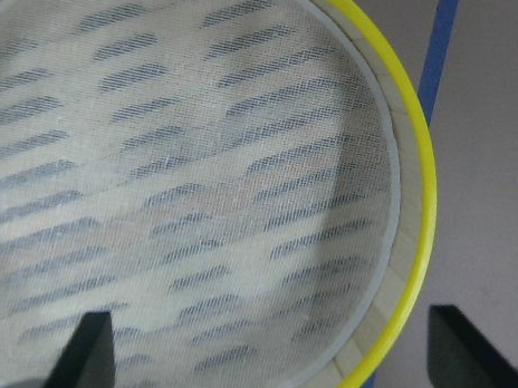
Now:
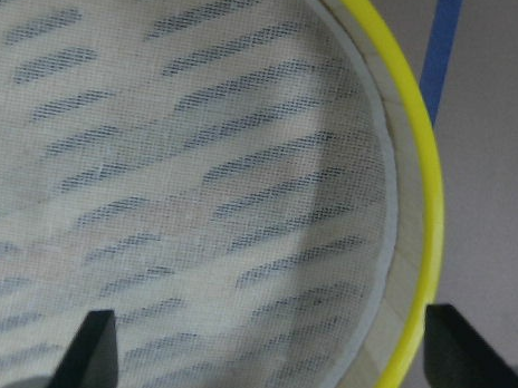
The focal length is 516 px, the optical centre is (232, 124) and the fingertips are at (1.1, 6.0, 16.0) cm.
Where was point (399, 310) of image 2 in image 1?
[401, 273]
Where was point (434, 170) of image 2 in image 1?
[431, 163]
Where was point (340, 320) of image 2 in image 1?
[353, 285]
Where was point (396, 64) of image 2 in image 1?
[402, 82]
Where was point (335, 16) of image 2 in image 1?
[355, 45]
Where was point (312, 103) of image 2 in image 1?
[334, 111]
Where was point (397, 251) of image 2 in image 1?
[400, 228]
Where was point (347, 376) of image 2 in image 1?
[359, 328]
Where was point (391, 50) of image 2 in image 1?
[398, 71]
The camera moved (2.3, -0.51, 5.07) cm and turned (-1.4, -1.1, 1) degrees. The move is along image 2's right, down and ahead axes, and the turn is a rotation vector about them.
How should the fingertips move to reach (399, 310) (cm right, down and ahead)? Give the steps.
Same point in image 1: (401, 273)
Lens distortion: small
With the camera's turn undone = (401, 273) rotated by (1.4, 1.1, -1) degrees = (413, 257)
Disparity in y = 257 - 310 = -53 px
Pixels from centre = 257 - 124 = 133 px
Depth = (focal length * move down - pixels from centre * move ahead) / disparity = (516 * (-0.51) - 133 * 5.07) / (-53) = (-263.16 - 674.31) / (-53) = -937.47 / (-53) = 17.7 cm
Right of the camera = (x - centre x) * depth / focal length = (399 - 232) * 17.7 / 516 = 5.7 cm
Down from the camera = (y - centre y) * depth / focal length = (310 - 124) * 17.7 / 516 = 6.4 cm
From the fingertips = (right, down, depth) - fingertips = (5.7, 6.4, 17.7) - (1.1, 6.0, 16.0) = (4.6, 0.4, 1.7) cm
Is that point where the fingertips would close? no
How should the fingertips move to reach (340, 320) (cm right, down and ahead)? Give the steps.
Same point in image 1: (353, 285)
Lens distortion: small
With the camera's turn undone = (353, 285) rotated by (1.4, 1.1, -1) degrees = (365, 270)
Disparity in y = 270 - 320 = -50 px
Pixels from centre = 270 - 124 = 146 px
Depth = (focal length * move down - pixels from centre * move ahead) / disparity = (516 * (-0.51) - 146 * 5.07) / (-50) = (-263.16 - 740.22) / (-50) = -1003.38 / (-50) = 20.1 cm
Right of the camera = (x - centre x) * depth / focal length = (340 - 232) * 20.1 / 516 = 4.2 cm
Down from the camera = (y - centre y) * depth / focal length = (320 - 124) * 20.1 / 516 = 7.6 cm
From the fingertips = (right, down, depth) - fingertips = (4.2, 7.6, 20.1) - (1.1, 6.0, 16.0) = (3.1, 1.6, 4.1) cm
Is that point where the fingertips would close? no
